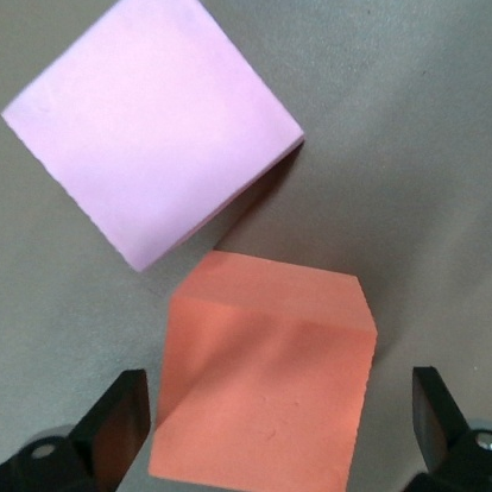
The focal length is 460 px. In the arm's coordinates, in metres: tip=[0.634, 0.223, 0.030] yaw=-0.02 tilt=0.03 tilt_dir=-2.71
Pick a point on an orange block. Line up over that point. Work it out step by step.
Orange block: at (263, 378)
Where the gripper would land: (281, 376)
Error right in the picture ≈ -0.003 m
Error up in the picture ≈ 0.014 m
Picture right, in the arm's axes = (cos(yaw), sin(yaw)) = (cos(-0.02), sin(-0.02)) = (1.000, -0.020)
Picture up, in the arm's axes = (-sin(yaw), cos(yaw)) = (0.020, 1.000)
Move = error right × picture right + error up × picture up = -0.003 × (1.000, -0.020) + 0.014 × (0.020, 1.000) = (-0.003, 0.014) m
Goal = tip + move = (0.634, 0.223) + (-0.003, 0.014) = (0.631, 0.237) m
Length of the move = √((-0.003)² + 0.014²) = 0.014 m
Lined up before moving (within 0.02 m)? 0.014 < 0.02, so yes
